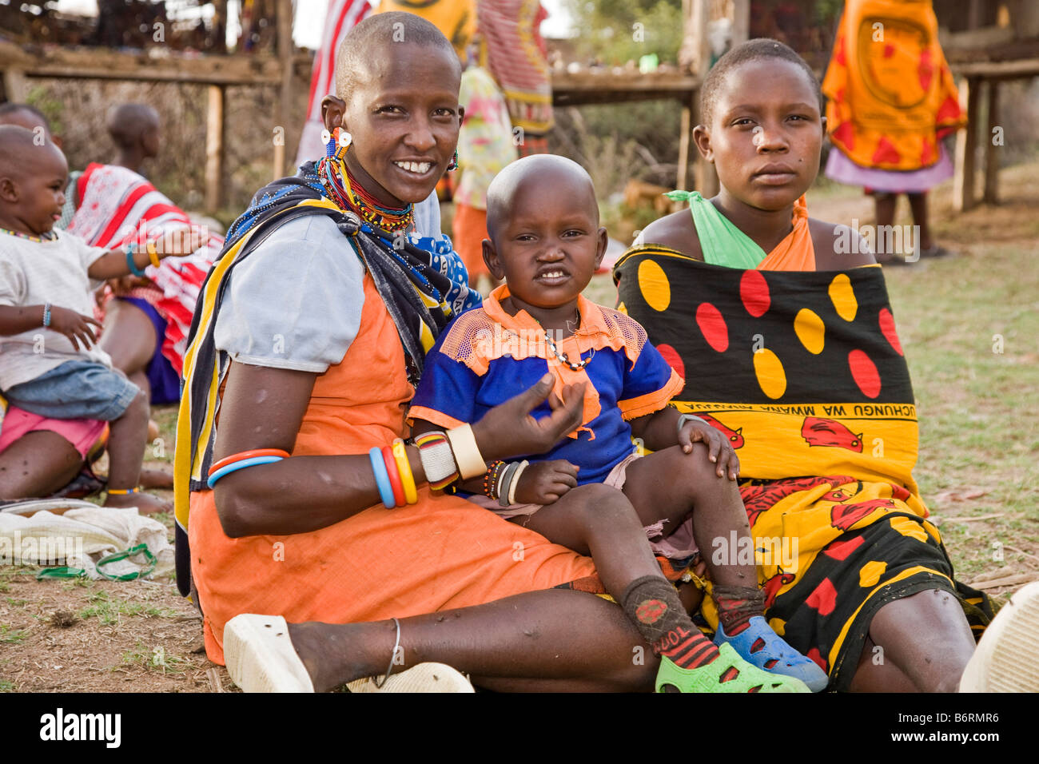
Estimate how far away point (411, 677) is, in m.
1.946
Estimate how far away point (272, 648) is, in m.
1.895
